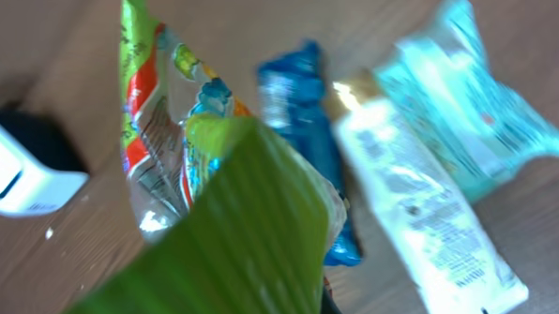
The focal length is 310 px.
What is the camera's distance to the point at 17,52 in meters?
0.41

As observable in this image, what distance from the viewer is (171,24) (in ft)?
1.08

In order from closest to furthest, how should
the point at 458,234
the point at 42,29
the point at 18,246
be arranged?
1. the point at 458,234
2. the point at 42,29
3. the point at 18,246

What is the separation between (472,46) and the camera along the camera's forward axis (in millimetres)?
229

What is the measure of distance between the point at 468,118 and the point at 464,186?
5.0 cm

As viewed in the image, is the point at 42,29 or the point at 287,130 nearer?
the point at 287,130

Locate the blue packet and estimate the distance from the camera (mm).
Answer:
[299, 94], 256 mm

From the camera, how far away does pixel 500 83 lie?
0.23 metres

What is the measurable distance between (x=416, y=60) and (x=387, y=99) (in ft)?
0.12

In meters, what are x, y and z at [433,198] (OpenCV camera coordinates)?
(0.113, 0.030, 0.220)

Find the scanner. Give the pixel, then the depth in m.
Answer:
(23, 173), 0.335 m

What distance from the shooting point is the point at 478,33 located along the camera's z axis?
0.23 metres

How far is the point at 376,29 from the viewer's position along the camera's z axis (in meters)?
0.26

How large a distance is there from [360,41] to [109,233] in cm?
36.8

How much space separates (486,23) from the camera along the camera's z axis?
229 mm

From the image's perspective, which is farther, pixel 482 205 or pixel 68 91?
pixel 68 91

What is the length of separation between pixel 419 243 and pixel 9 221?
55.9 cm

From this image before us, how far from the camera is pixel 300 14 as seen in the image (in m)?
0.28

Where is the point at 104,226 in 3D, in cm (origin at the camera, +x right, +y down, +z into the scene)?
(-22.2, 8.8, 38.6)

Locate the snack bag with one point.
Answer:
(172, 112)
